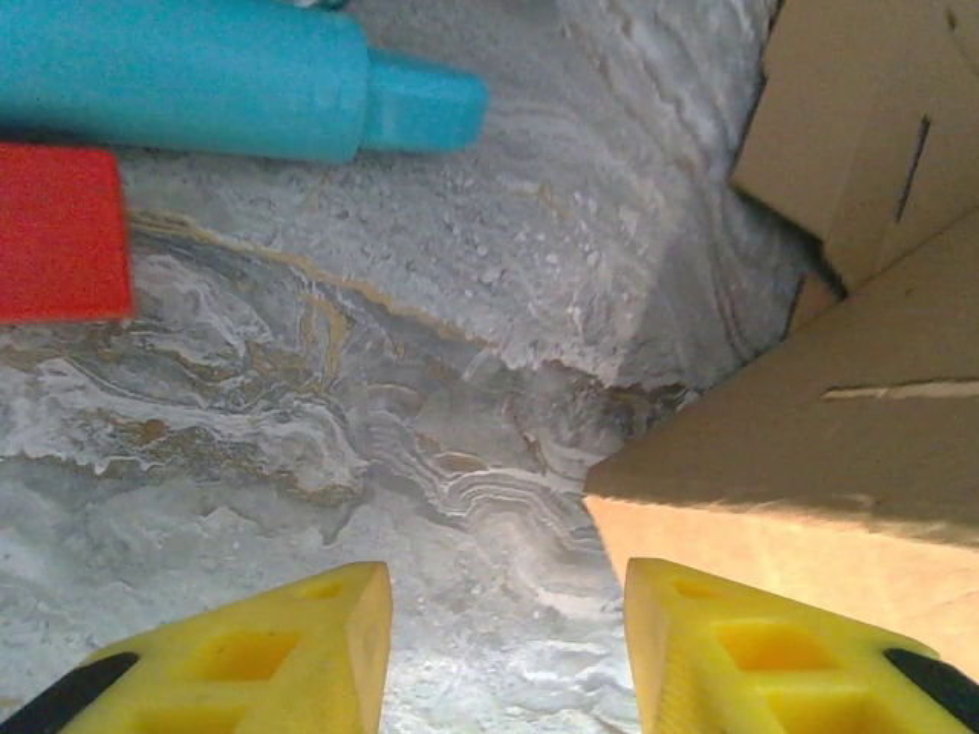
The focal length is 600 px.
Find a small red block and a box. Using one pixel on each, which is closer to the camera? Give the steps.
Small red block: at (63, 207), depth ~ 10.4 cm
Box: at (817, 480), depth ~ 12.6 cm
Comparison: 10.4 < 12.6
Closer: small red block
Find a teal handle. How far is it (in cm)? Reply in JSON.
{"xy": [242, 77], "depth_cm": 11.7}
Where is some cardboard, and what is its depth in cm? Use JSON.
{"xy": [837, 505], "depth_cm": 11.5}
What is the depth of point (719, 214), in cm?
22.4
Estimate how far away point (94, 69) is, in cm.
10.4
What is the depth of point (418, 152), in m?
0.166
